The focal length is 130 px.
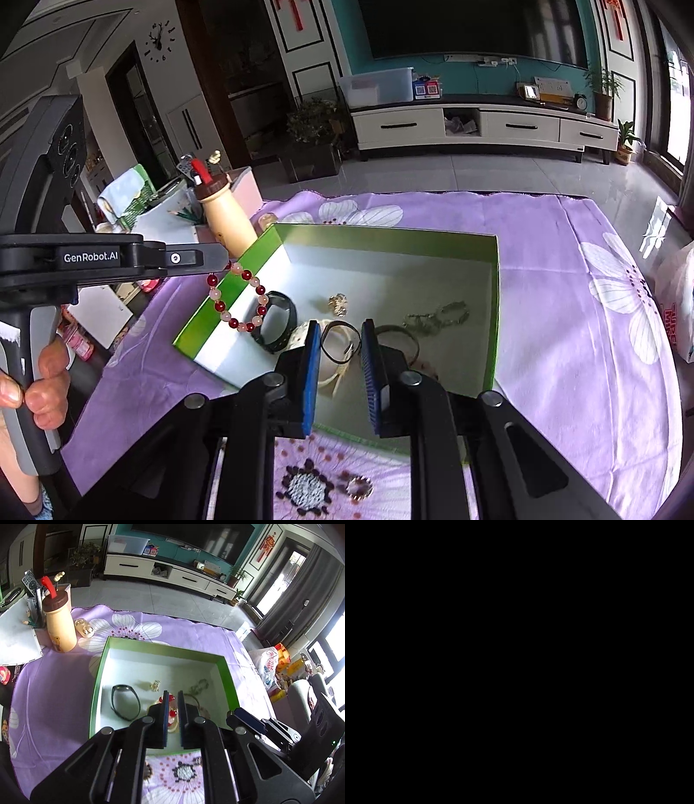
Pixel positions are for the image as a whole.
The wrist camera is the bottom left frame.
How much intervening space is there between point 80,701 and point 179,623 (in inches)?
15.58

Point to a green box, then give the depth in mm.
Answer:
[98,675], 187 mm

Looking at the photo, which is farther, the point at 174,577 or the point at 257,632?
the point at 257,632

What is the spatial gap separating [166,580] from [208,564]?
2.579 ft

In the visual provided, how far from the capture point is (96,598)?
1.076 metres

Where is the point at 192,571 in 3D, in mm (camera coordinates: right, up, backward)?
(261, 1197, -1470)

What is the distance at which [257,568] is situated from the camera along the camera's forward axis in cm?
169.2

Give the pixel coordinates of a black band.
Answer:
[125, 705]

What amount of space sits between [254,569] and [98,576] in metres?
2.653

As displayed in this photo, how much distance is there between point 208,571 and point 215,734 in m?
2.257

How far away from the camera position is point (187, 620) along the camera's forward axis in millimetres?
500

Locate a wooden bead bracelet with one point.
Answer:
[148,769]

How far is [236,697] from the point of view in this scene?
0.851 ft

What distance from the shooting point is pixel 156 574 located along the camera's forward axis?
1480 millimetres

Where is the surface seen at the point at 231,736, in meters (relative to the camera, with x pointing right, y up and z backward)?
(0.036, -0.046, -0.065)

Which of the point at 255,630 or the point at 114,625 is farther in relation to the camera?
the point at 255,630

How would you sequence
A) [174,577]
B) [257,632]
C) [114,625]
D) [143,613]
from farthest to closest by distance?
[257,632], [174,577], [143,613], [114,625]

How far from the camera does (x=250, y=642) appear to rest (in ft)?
5.466

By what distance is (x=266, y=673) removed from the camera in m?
0.923

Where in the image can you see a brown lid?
[55, 601]

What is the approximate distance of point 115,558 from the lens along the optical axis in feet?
3.623
